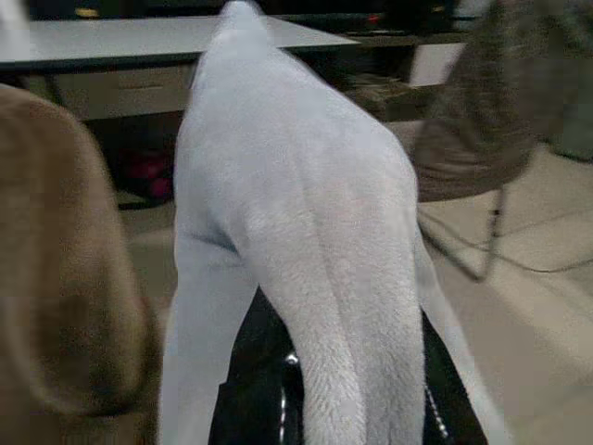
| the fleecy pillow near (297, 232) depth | 66 millimetres |
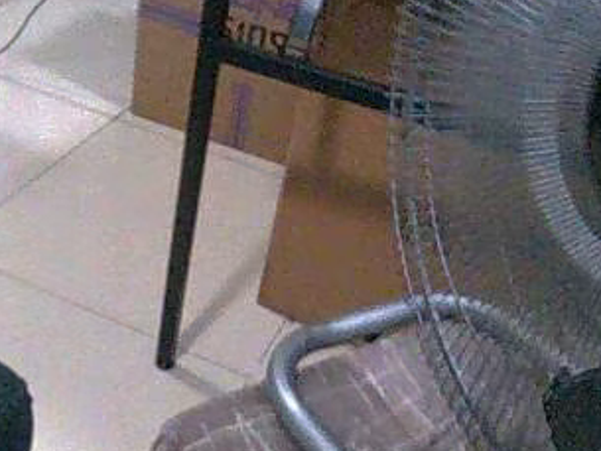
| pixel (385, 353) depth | 591 millimetres |
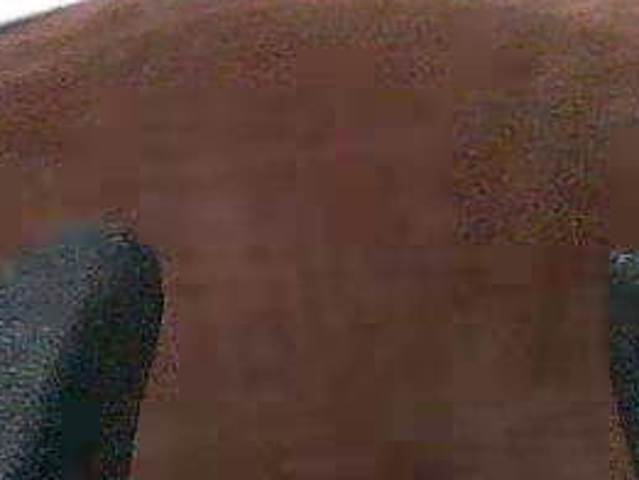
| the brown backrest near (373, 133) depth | 601 millimetres |
